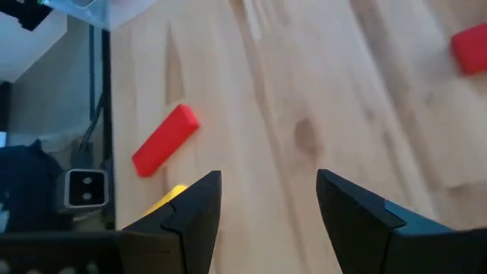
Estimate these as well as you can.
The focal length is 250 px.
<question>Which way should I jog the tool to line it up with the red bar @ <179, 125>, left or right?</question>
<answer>It's left for the red bar @ <179, 125>.</answer>
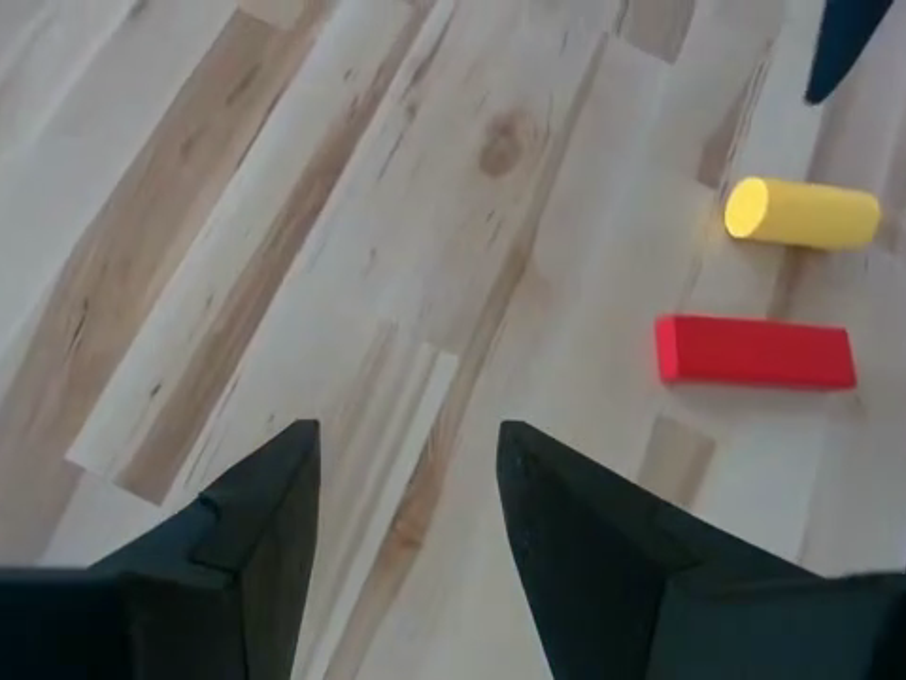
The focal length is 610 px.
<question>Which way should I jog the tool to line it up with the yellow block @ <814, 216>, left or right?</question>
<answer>It's right for the yellow block @ <814, 216>.</answer>
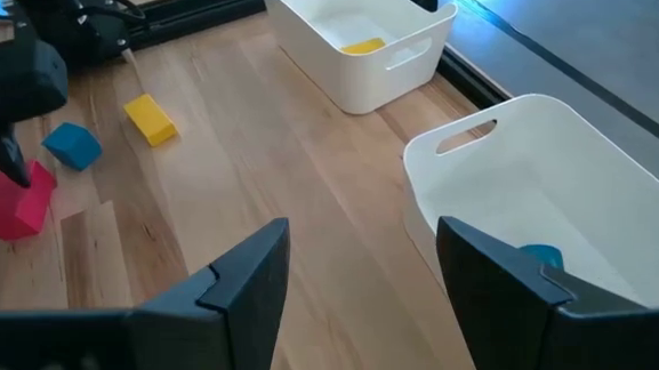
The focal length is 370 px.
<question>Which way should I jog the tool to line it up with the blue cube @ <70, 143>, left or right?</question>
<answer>It's left for the blue cube @ <70, 143>.</answer>
